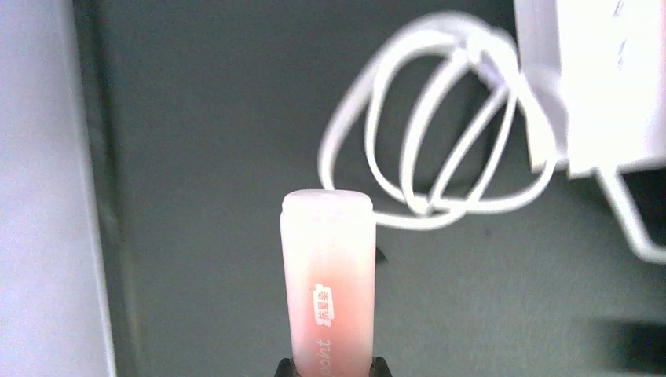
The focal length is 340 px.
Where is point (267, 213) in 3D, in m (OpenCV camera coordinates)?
(-0.039, 0.013, 0.196)

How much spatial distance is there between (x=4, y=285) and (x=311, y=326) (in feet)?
0.736

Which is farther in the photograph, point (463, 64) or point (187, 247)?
point (187, 247)

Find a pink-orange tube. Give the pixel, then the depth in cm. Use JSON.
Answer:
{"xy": [327, 275], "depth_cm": 8.0}

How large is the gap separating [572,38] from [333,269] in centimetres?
12.3

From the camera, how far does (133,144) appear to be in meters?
0.208

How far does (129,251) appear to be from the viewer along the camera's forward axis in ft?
0.718

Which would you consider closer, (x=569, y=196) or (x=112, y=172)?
(x=569, y=196)

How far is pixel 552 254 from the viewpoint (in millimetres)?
170

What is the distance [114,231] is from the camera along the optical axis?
0.222m

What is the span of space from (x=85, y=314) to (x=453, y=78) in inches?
11.12

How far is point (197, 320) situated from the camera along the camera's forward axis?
0.211 metres

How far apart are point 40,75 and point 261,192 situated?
16.1 cm

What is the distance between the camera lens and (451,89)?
17.1 centimetres

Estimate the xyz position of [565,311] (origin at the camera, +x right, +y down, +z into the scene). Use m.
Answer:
(0.117, 0.061, 0.172)

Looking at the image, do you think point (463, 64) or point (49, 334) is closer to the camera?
point (463, 64)

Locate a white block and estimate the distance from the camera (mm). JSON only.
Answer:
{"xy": [597, 78], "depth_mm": 124}

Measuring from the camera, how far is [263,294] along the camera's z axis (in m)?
0.201

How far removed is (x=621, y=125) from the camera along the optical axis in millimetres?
124
